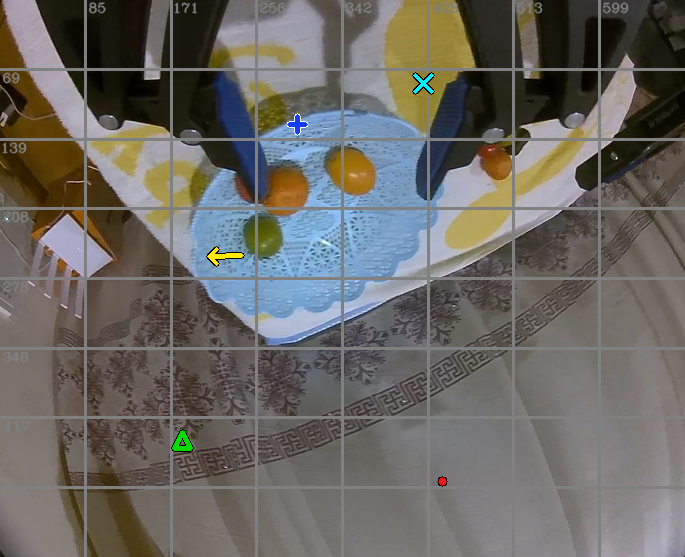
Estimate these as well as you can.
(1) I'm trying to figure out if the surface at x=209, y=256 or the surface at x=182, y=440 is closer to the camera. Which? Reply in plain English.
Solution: The surface at x=209, y=256.
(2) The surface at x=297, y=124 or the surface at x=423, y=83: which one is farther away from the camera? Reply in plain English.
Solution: The surface at x=423, y=83 is the farther one.
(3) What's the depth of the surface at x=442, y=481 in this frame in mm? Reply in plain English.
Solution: I'd say 390 mm.
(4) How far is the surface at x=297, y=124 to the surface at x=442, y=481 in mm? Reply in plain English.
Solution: They're about 525 mm apart.
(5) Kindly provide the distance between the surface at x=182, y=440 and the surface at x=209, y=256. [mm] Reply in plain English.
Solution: Just about 370 mm.
